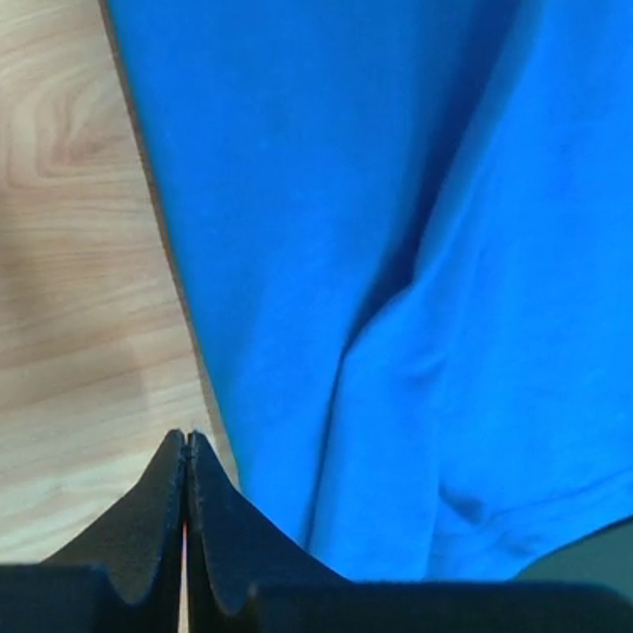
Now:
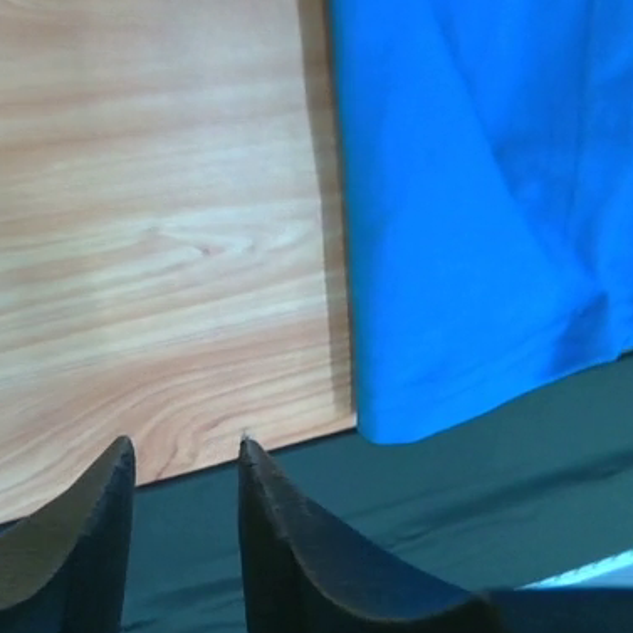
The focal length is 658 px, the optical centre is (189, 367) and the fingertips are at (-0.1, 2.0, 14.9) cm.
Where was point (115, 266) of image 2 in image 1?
[21, 528]
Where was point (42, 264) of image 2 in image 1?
out of view
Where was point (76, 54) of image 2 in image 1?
out of view
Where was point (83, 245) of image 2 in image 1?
out of view
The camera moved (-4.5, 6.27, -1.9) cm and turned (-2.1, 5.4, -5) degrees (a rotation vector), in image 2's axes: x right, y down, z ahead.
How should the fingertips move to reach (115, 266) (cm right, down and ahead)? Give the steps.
Match in image 1: (21, 528)
Lens distortion: small
Without the rotation = (21, 528) rotated by (2.1, -5.4, 5) degrees = (-58, 489)
Parallax in y = 489 − 266 = 223 px
Pixels from centre = 489 − 367 = 122 px
Depth = (focal length × move down − pixels from centre × move ahead) / parallax = (658 × 6.27 − 122 × (-1.9)) / 223 = (4125.66 − (-231.8)) / 223 = 4357.46 / 223 = 19.5 cm
Right of the camera = (x − centre x) × depth / focal length = (115 − 189) × 19.5 / 658 = -2.2 cm
Down from the camera = (y − centre y) × depth / focal length = (266 − 367) × 19.5 / 658 = -3.0 cm
From the fingertips = (right, down, depth) − fingertips = (-2.2, -3.0, 19.5) − (-0.1, 2.0, 14.9) = (-2.1, -5.0, 4.6) cm
Between the fingers? no
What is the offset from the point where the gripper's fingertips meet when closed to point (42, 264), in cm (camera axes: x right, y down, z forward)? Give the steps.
Match in image 1: out of view, so can't triangulate
Estimated depth ≈ 18.9 cm
Right of the camera = (x − centre x) × depth / focal length = (42 − 189) × 18.9 / 658 = -4.2 cm
Down from the camera = (y − centre y) × depth / focal length = (264 − 367) × 18.9 / 658 = -3.0 cm
From the fingertips = (right, down, depth) − fingertips = (-4.2, -3.0, 18.9) − (-0.1, 2.0, 14.9) = (-4.1, -5.0, 4.0) cm
Between the fingers? no
